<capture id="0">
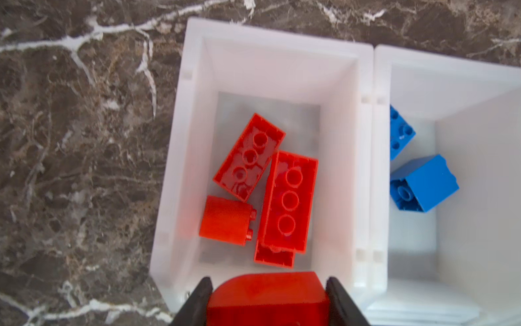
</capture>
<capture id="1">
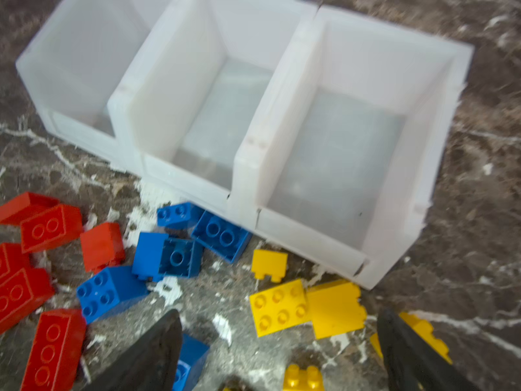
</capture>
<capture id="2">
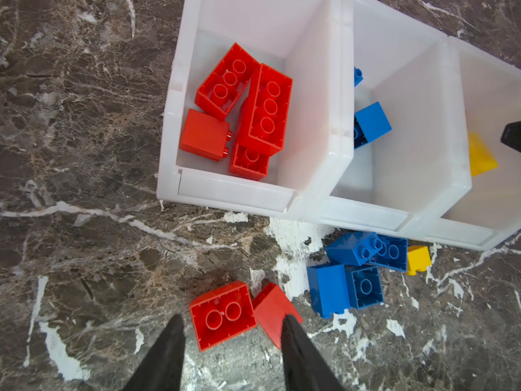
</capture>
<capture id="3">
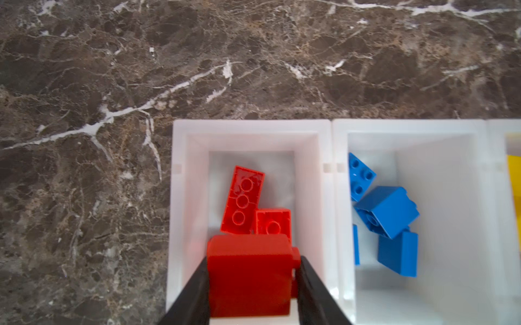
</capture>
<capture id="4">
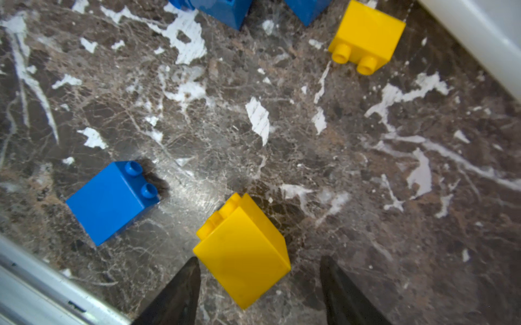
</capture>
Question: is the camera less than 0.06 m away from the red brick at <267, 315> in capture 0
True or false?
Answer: false

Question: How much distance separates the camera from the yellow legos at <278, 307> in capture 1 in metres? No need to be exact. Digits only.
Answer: 0.19

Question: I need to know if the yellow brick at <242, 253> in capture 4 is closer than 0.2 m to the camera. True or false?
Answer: true

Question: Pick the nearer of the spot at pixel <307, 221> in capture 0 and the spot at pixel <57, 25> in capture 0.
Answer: spot at pixel <307, 221> in capture 0

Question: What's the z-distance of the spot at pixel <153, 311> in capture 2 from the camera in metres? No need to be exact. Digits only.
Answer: 0.18

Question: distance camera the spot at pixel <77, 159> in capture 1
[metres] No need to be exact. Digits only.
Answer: 0.29

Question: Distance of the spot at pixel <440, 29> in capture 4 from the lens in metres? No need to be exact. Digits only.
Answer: 0.11

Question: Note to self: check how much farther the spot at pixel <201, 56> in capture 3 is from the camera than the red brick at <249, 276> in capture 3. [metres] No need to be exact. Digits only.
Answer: 0.15

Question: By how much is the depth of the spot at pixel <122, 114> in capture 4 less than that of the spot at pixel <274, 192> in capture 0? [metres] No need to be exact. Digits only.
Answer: 0.04

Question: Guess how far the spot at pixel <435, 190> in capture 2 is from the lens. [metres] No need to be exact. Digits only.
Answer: 0.23

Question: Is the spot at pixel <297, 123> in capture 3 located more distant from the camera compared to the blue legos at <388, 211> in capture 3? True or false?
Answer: false

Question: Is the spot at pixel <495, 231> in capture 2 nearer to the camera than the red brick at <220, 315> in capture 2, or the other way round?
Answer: red brick at <220, 315> in capture 2

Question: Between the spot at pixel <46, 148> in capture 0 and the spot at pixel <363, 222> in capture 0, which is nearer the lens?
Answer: spot at pixel <363, 222> in capture 0

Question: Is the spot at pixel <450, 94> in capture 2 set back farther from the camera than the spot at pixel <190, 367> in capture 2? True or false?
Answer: true

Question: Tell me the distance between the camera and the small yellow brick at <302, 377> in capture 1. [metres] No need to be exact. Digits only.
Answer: 0.18

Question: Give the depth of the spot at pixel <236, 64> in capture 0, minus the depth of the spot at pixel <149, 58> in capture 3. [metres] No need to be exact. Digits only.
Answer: -0.06

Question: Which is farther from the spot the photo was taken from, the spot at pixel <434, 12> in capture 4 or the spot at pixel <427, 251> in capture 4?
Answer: spot at pixel <427, 251> in capture 4

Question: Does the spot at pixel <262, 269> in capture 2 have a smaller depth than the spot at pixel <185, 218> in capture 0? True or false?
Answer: false

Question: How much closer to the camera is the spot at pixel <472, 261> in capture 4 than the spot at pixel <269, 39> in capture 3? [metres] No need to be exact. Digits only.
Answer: 0.11

